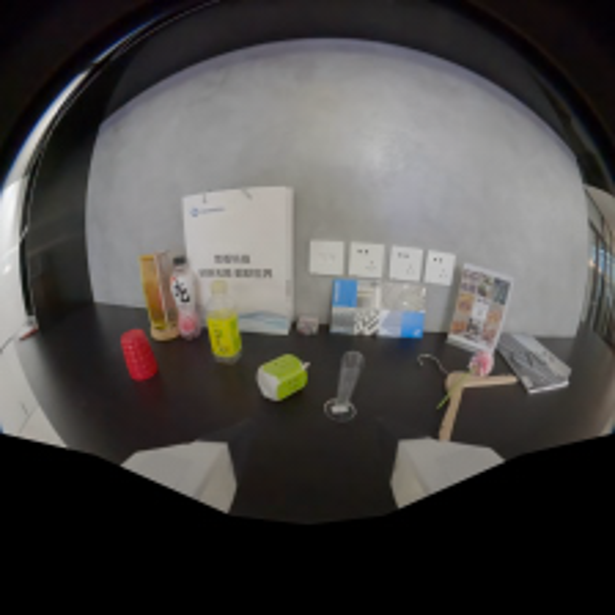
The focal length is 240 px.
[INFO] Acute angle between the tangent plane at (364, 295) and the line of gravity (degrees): 20 deg
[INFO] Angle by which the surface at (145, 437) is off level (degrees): 0 deg
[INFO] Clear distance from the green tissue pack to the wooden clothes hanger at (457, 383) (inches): 8.4 in
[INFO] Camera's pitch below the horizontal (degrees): 22 deg
